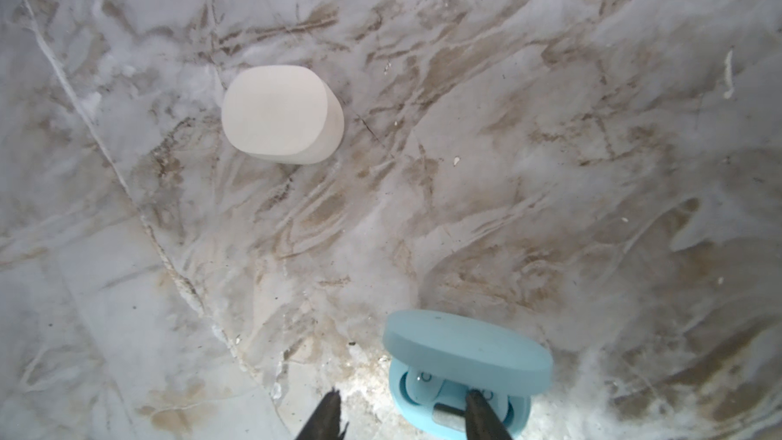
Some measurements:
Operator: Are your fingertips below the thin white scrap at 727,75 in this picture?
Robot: yes
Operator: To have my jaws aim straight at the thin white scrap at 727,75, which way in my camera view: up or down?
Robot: up
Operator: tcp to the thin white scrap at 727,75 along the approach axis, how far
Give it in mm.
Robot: 71 mm
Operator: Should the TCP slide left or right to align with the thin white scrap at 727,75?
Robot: right
